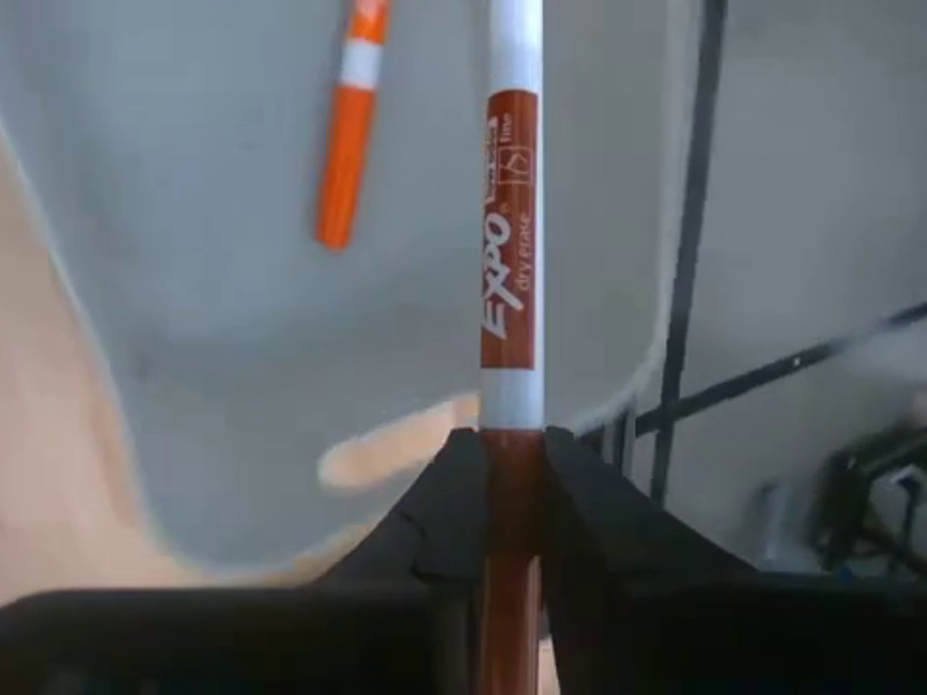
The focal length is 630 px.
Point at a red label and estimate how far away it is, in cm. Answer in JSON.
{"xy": [508, 321], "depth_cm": 10.2}
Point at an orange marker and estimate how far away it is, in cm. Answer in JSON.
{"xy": [354, 145], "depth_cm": 19.2}
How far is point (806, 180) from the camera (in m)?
1.691
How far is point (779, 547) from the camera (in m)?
2.408
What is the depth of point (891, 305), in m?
2.147
